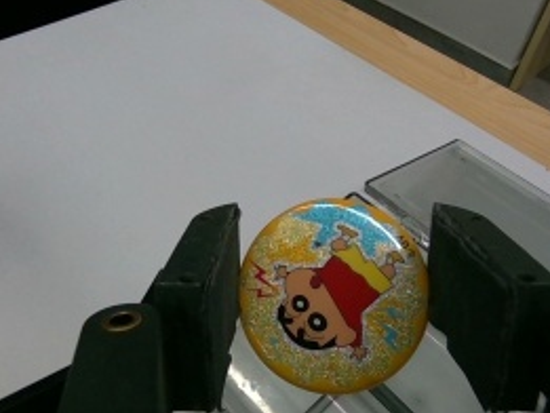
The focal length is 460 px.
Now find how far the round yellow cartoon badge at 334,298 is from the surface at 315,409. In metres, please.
Approximately 0.148m.
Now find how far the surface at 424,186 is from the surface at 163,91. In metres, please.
Approximately 0.219m.
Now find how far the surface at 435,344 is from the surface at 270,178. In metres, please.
Approximately 0.148m.
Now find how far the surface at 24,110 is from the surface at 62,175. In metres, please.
Approximately 0.083m.
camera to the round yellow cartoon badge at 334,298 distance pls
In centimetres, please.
Somewhere near 8.5cm.
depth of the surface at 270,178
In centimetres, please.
Depth: 31.3cm.
